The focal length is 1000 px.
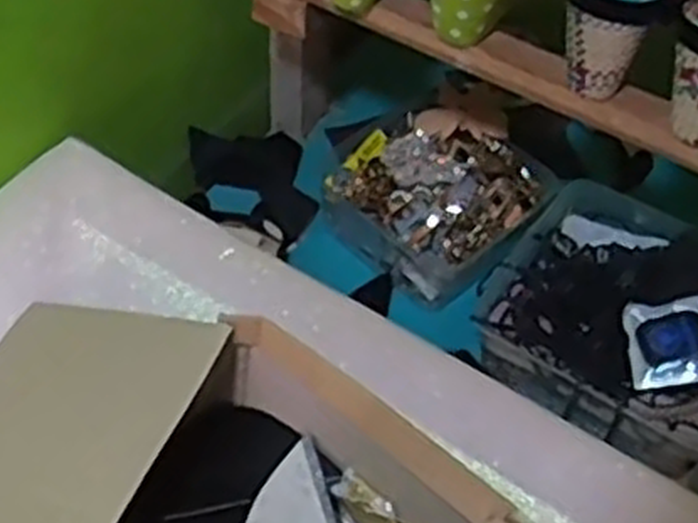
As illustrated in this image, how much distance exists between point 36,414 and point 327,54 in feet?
1.65

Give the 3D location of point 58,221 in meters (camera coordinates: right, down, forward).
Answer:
(-0.206, -0.029, 0.705)

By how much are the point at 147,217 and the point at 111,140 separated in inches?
5.66

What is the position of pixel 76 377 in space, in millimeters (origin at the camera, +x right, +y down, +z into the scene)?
(-156, 65, 579)

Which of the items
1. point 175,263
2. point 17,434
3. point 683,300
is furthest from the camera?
point 683,300

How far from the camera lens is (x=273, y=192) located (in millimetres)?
894

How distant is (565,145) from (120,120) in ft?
1.37

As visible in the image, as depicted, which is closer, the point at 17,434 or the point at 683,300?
the point at 17,434

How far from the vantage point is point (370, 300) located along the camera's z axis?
2.795 ft

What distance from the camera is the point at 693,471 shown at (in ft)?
2.38

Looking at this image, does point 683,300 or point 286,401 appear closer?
point 286,401

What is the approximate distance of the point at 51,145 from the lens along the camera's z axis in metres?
0.76

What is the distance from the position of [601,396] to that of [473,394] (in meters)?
0.15

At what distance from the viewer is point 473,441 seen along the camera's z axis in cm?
62.0

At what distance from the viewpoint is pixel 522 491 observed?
1.987 feet

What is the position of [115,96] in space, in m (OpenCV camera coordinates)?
(-0.192, -0.136, 0.808)

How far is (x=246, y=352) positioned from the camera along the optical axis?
583 mm

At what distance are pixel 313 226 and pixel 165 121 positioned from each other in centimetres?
16.1

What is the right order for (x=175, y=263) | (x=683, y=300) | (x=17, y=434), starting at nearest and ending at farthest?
(x=17, y=434)
(x=175, y=263)
(x=683, y=300)

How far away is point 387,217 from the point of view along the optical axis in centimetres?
82.5

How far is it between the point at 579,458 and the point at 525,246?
25.2 cm

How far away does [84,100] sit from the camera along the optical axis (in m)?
0.78

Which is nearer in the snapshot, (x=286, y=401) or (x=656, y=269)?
(x=286, y=401)
